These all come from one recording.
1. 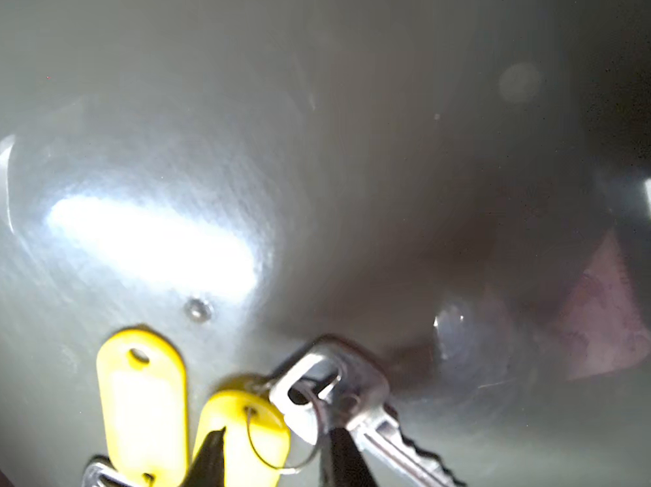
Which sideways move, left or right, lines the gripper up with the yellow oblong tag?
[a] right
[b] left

b

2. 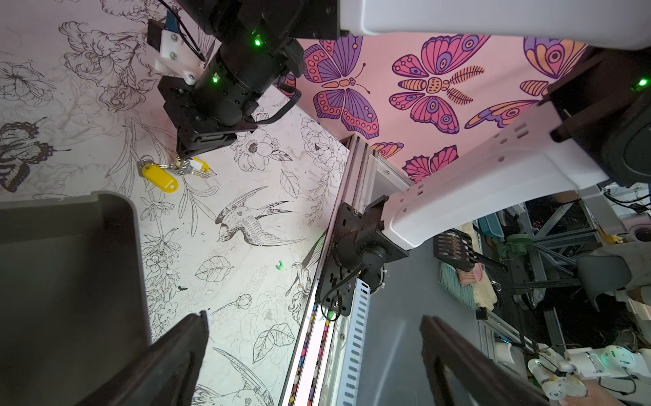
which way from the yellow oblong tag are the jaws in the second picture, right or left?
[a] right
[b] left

a

